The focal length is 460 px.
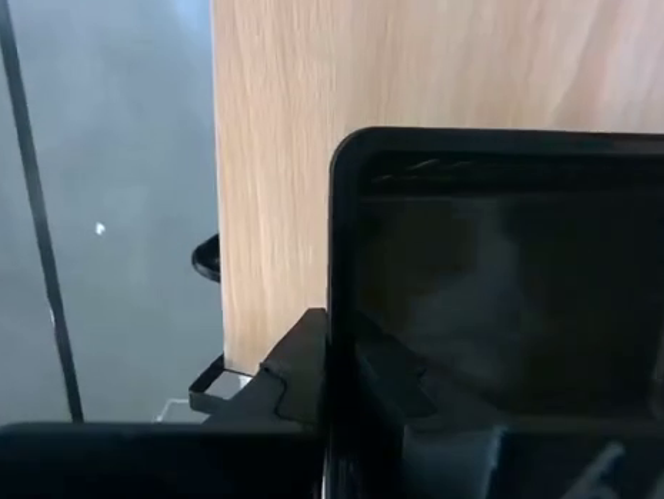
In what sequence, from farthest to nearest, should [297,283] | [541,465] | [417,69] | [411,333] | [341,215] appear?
[297,283], [417,69], [411,333], [341,215], [541,465]

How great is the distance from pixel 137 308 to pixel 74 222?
0.377 m

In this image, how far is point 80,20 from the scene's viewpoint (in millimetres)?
1308

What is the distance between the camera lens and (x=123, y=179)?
1445mm

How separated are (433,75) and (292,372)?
0.142m

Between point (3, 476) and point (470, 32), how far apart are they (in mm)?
181

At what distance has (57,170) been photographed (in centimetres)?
152.4

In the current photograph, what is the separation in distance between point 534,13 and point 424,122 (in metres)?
0.049

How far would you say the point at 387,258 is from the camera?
0.486ft

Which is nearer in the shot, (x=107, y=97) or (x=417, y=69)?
(x=417, y=69)

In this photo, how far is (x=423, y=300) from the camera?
0.503 ft

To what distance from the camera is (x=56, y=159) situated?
4.956 ft

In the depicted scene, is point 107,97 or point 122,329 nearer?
point 107,97

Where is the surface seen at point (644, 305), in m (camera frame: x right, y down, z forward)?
(0.108, 0.019, 0.168)

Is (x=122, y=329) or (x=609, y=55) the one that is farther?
(x=122, y=329)

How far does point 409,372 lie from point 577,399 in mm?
127

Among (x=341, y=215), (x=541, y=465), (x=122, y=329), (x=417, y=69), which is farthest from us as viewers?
(x=122, y=329)

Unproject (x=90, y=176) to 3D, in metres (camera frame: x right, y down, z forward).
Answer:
(-0.809, -0.244, 1.485)

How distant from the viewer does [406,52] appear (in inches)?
6.94

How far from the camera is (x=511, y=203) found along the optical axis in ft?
0.501

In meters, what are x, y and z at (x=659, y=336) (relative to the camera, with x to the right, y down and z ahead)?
(0.115, 0.031, 0.172)

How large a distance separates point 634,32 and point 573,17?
1.9 centimetres

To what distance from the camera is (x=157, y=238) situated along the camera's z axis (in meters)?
1.474
